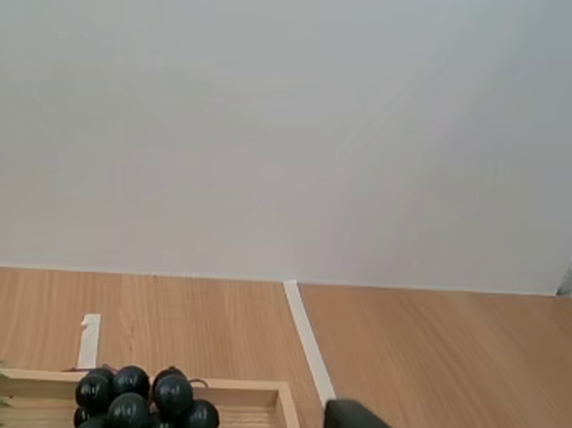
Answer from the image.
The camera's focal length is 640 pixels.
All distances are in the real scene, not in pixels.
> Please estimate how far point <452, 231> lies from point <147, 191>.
10 inches
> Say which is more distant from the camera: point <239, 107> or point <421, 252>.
I'd go with point <421, 252>.
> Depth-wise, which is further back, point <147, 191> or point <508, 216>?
The farther one is point <508, 216>.
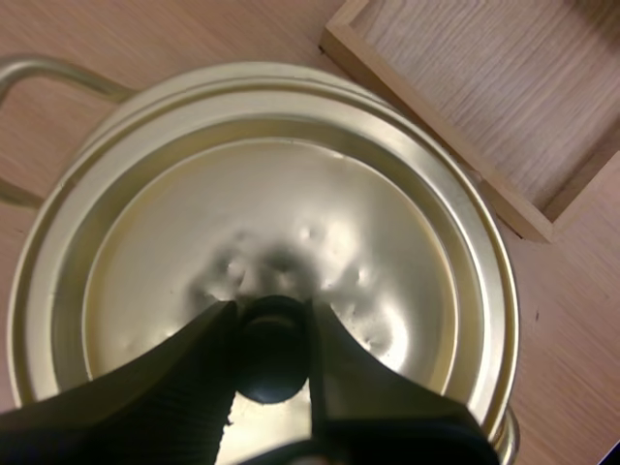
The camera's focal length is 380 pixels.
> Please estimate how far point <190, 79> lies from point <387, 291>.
4 inches
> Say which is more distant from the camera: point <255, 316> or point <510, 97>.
I'd go with point <510, 97>.
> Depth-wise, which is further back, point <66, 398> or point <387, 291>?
The farther one is point <387, 291>.
